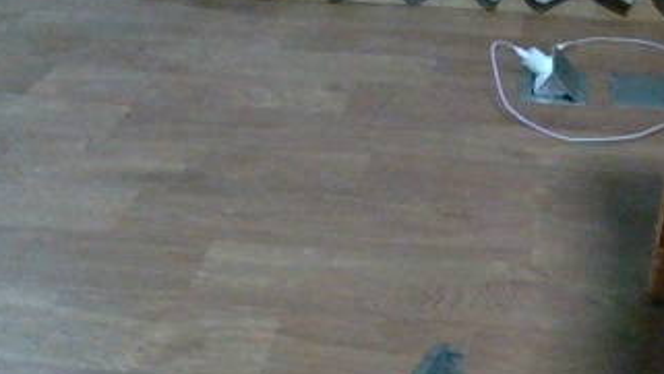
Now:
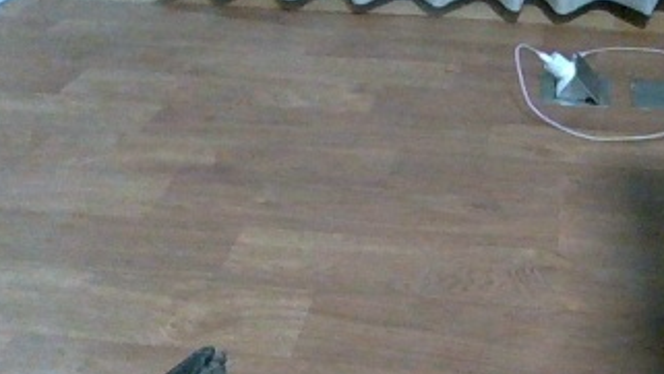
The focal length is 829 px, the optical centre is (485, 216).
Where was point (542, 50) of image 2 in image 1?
[520, 45]
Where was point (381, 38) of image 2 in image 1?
[357, 29]
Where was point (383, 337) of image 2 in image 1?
[352, 359]
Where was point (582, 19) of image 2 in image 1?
[562, 7]
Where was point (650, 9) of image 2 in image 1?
out of view
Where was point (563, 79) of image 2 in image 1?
[541, 75]
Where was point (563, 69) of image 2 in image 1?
[541, 64]
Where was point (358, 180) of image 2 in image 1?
[330, 188]
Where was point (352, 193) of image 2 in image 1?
[324, 202]
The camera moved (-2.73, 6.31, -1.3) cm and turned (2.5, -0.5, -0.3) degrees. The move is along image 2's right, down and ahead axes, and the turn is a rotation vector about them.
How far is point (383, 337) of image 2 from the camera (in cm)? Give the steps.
Same point in image 1: (352, 359)
Lens distortion: small
With the camera's turn undone = (352, 359) rotated by (-2.5, 0.5, 0.3) degrees = (357, 396)
Disparity in y = 396 - 337 = 59 px
Pixels from centre = 396 - 216 = 180 px
Depth = (focal length × move down - pixels from centre × move ahead) / disparity = (829 × 6.31 - 180 × (-1.3)) / 59 = (5230.99 - (-234)) / 59 = 5464.99 / 59 = 92.6 cm
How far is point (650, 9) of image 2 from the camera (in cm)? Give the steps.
Same point in image 1: out of view, so can't triangulate
Depth ≈ 179.3 cm
